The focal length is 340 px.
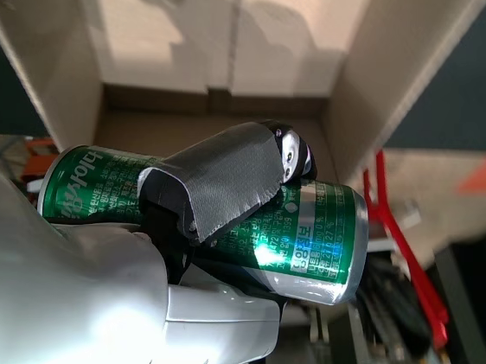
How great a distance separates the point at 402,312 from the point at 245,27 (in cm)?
119.6

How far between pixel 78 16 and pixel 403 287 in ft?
4.157

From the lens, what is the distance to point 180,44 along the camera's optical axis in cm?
28.8

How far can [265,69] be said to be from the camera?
0.313 meters

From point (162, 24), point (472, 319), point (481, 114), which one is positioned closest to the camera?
point (162, 24)

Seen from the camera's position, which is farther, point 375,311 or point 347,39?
point 375,311

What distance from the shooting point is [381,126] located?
0.788ft

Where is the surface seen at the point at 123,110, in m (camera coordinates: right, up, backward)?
(-0.120, 0.073, -0.342)

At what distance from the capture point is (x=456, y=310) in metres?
2.645

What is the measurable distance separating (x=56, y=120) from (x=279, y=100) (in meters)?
0.204

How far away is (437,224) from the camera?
83.85 inches

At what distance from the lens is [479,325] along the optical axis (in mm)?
2472

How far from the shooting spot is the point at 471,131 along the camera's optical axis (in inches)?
15.25

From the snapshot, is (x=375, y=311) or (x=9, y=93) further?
(x=375, y=311)

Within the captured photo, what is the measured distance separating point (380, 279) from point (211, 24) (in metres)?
1.160

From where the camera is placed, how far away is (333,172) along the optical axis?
1.084 feet

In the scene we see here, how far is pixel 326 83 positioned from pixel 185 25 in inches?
5.59

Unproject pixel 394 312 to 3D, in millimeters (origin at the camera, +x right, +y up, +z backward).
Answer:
(529, -456, -1182)

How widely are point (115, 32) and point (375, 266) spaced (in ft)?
3.898

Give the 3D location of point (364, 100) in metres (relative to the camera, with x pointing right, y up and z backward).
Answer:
(0.096, 0.064, -0.267)

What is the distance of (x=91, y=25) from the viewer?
268 mm

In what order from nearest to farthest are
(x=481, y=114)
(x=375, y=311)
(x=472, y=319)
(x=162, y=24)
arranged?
(x=162, y=24), (x=481, y=114), (x=375, y=311), (x=472, y=319)

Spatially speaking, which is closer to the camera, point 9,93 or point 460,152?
point 9,93
